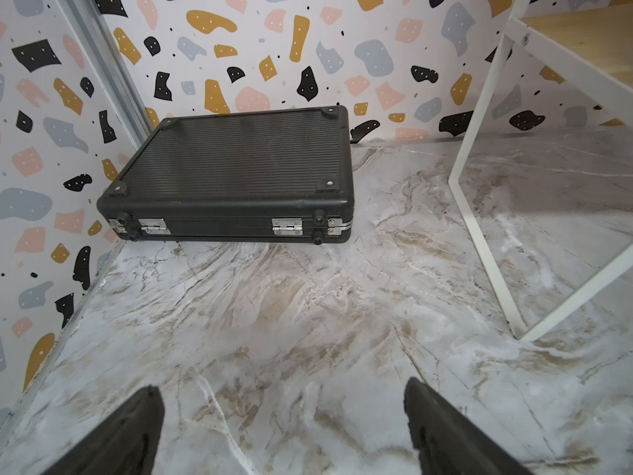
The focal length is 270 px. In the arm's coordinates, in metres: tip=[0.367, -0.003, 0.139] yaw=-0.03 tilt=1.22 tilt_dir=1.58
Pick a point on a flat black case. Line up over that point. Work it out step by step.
Flat black case: at (238, 165)
Where the gripper would land: (302, 455)
Gap right in the image ~ -0.062 m
Gap up in the image ~ 0.259 m
Image right, in the arm's axes = (cos(yaw), sin(yaw)) = (cos(-0.03), sin(-0.03)) = (1.000, -0.030)
Image up, in the arm's axes = (-sin(yaw), cos(yaw)) = (0.030, 1.000)
Move = gap right * image right + gap up * image up = -0.062 * (1.000, -0.030) + 0.259 * (0.030, 1.000) = (-0.054, 0.261) m
Goal = tip + move = (0.367, -0.003) + (-0.054, 0.261) = (0.313, 0.258) m
Length of the move = sqrt((-0.054)**2 + 0.261**2) = 0.267 m
Lined up before moving (within 0.02 m)? 0.267 >= 0.02, so no
